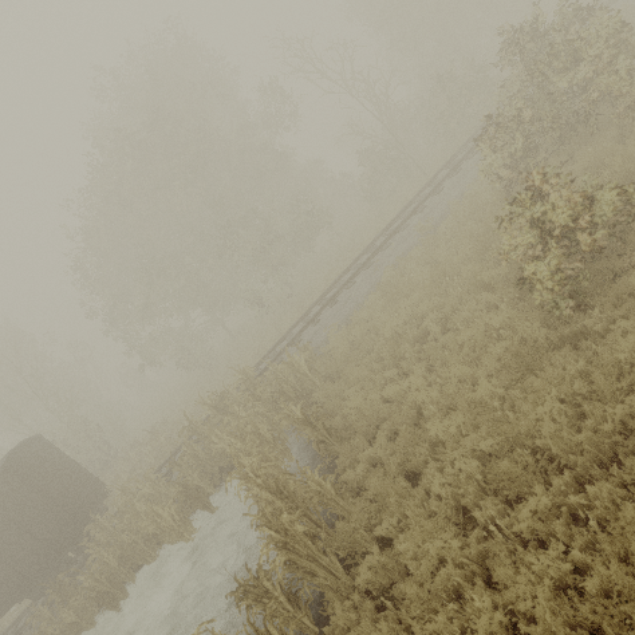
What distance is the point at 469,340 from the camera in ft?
28.5

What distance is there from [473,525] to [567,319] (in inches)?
148

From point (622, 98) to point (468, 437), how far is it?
9.31 m

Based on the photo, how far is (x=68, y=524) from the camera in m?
14.6

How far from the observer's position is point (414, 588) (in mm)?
5167

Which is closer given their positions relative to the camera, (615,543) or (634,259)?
(615,543)

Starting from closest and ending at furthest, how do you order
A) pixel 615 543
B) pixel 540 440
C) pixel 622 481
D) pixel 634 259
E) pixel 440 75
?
1. pixel 615 543
2. pixel 622 481
3. pixel 540 440
4. pixel 634 259
5. pixel 440 75

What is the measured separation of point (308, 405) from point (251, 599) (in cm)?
620

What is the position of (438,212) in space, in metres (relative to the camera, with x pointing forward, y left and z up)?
(16.46, -4.43, 3.87)

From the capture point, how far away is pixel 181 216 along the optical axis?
25.5 meters

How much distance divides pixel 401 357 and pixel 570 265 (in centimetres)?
436

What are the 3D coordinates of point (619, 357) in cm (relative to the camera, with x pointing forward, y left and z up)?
(574, -381, -52)

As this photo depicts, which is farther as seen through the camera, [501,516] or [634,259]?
[634,259]

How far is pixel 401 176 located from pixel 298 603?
23934mm

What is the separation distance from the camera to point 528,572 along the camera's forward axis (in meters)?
4.52

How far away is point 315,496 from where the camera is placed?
24.8ft

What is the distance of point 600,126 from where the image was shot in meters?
12.1

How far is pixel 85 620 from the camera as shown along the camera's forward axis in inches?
490

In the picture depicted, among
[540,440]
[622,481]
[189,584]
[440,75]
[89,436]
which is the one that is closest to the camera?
[622,481]

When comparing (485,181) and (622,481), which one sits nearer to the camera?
(622,481)

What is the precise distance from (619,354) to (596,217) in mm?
2358

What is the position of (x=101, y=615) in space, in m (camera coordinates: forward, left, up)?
(13.21, 7.11, -9.77)
